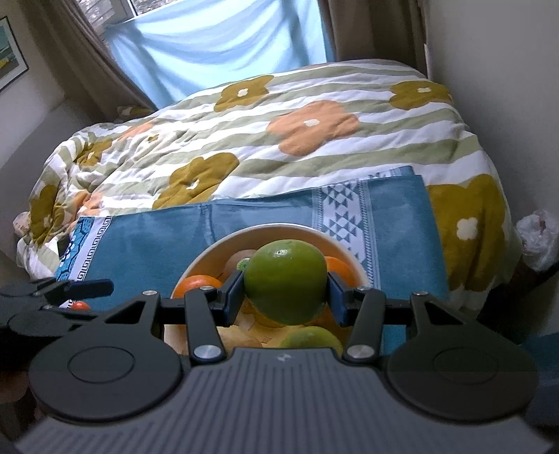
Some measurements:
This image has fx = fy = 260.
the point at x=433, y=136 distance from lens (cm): 56.6
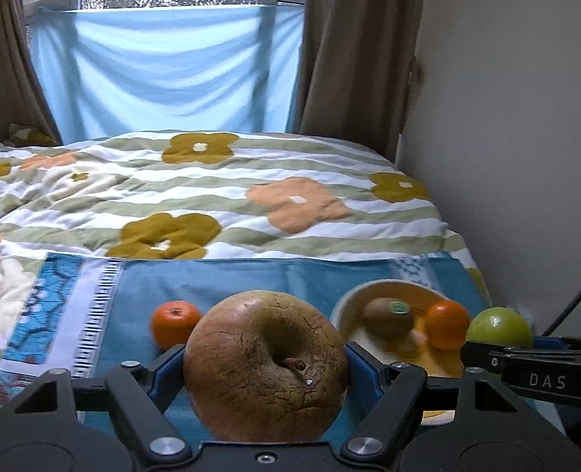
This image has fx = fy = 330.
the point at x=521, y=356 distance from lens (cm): 12.6
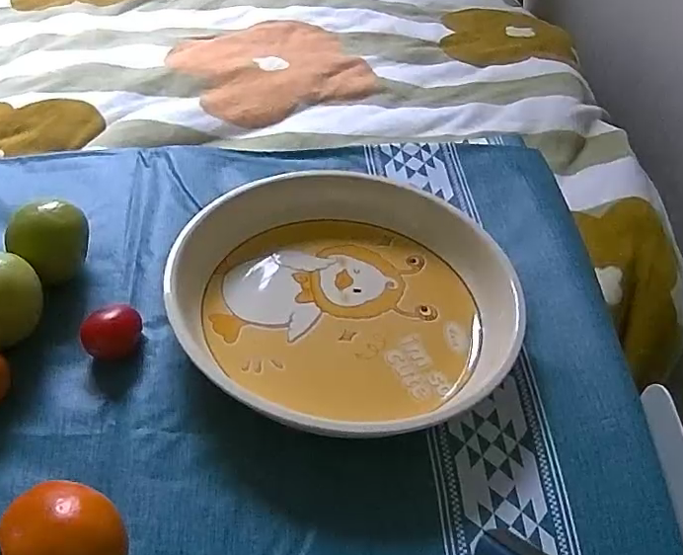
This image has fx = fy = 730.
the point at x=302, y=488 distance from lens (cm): 34.4
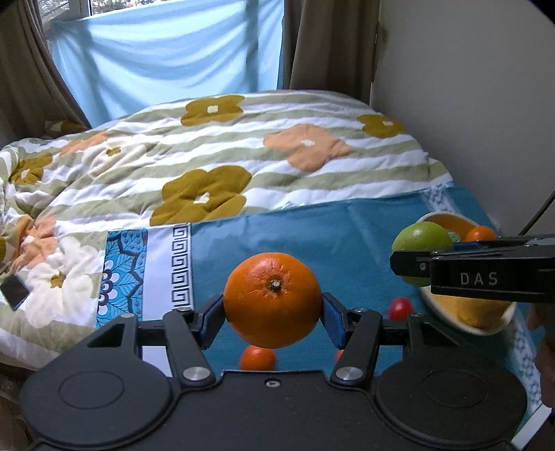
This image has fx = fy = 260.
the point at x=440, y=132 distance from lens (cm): 88.2
